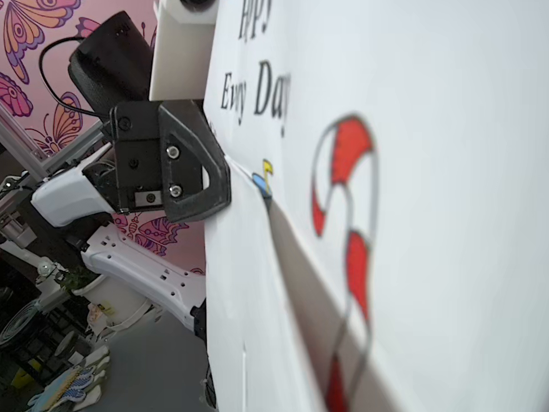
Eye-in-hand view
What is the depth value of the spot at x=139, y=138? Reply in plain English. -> The picture puts the spot at x=139, y=138 at a depth of 19.8 cm.
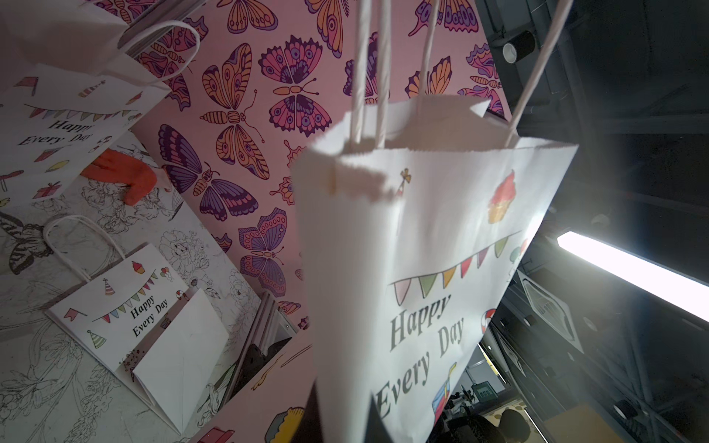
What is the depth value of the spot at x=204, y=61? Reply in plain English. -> The picture puts the spot at x=204, y=61 at a depth of 63.4 cm.
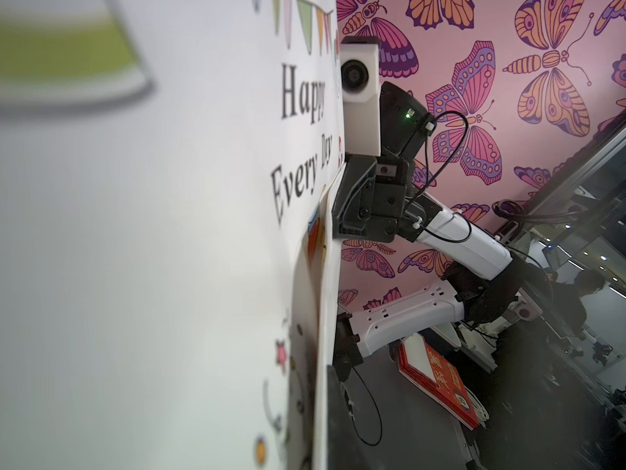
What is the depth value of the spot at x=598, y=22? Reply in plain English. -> The picture puts the spot at x=598, y=22 at a depth of 50.2 cm.
